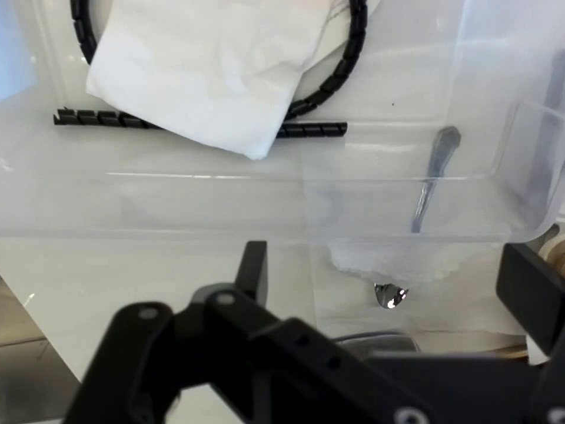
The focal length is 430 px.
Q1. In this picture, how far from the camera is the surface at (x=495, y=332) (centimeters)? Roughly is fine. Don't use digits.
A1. forty-three centimetres

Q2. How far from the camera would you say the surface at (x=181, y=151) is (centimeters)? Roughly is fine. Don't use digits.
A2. thirty-two centimetres

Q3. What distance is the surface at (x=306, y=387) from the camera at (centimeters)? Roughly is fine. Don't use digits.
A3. eight centimetres

